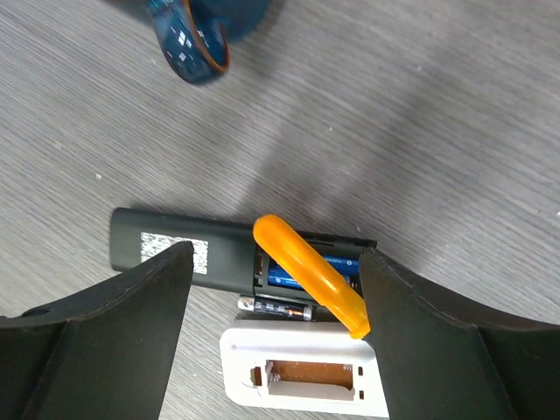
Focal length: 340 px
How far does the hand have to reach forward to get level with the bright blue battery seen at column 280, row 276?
0.6 cm

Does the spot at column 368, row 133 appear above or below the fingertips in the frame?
Above

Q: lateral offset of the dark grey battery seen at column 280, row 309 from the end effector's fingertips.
Right by 0.2 cm

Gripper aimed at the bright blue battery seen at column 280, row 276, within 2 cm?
No

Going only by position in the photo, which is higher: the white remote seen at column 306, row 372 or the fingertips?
The fingertips

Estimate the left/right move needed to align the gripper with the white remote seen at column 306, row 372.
Right by 1.7 cm

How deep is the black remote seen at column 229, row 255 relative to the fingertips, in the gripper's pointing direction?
1.6 cm

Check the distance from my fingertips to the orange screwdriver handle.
2.2 cm

